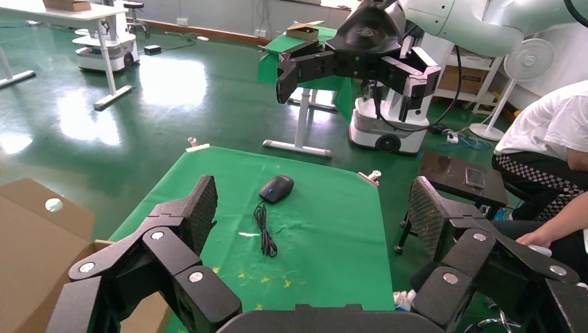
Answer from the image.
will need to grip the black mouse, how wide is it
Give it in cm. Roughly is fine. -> ~6 cm
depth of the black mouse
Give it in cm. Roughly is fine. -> ~82 cm
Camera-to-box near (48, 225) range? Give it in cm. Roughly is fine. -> ~52 cm
